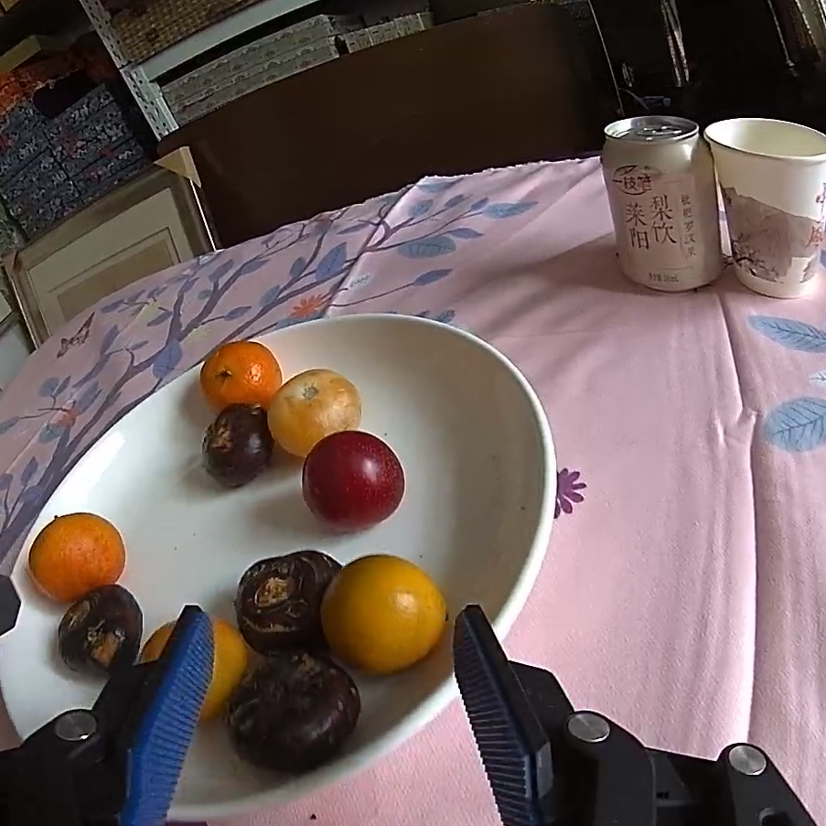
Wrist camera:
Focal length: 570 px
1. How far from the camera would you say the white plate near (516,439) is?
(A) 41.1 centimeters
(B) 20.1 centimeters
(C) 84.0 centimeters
B
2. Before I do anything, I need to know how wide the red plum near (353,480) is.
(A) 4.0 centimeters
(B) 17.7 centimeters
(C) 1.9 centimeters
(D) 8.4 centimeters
A
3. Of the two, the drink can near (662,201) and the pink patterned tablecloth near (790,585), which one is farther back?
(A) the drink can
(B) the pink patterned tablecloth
A
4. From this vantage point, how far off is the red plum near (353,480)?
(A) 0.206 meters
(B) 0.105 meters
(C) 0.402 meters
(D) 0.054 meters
A
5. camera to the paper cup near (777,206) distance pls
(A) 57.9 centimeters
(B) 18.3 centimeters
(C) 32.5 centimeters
B
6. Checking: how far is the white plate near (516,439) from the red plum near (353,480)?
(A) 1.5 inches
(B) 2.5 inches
B
